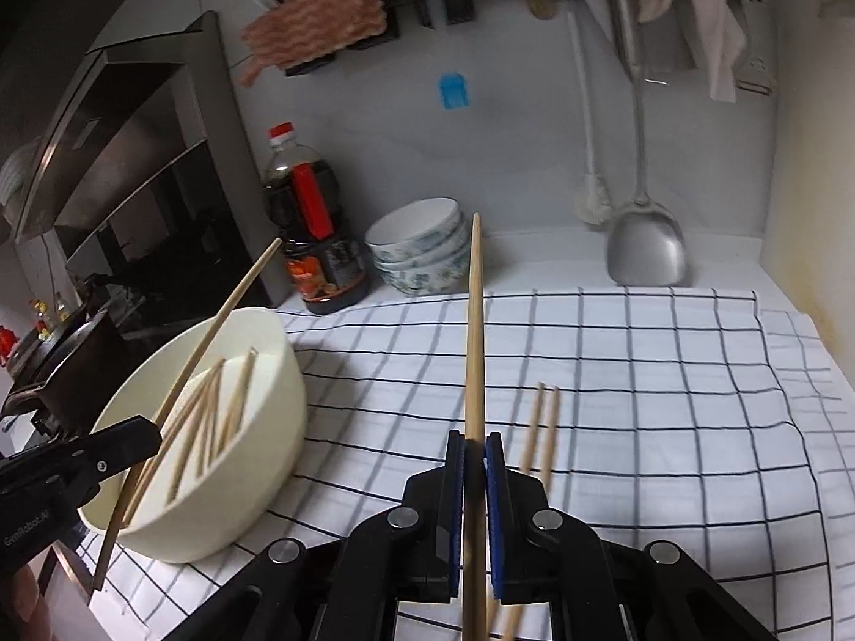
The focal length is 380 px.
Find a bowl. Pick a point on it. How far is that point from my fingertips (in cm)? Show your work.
Where the fingertips would meet: at (475, 463), depth ≈ 12.9 cm
Bowl: at (410, 230), depth ≈ 40.6 cm
Forward = object depth - fingertip depth = 40.6 - 12.9 = 27.7 cm
Right of the fingertips ≈ -7.1 cm
Down from the fingertips ≈ -18.3 cm
Straight-line distance = √(forward² + right² + down²) = √(27.7² + (-7.1)² + (-18.3)²) = 33.9 cm
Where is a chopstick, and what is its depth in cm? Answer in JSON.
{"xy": [475, 423], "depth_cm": 13.1}
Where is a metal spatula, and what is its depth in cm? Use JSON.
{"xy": [645, 247], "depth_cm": 35.2}
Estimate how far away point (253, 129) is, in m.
0.418
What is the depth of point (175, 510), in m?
0.168
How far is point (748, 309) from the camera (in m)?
0.299
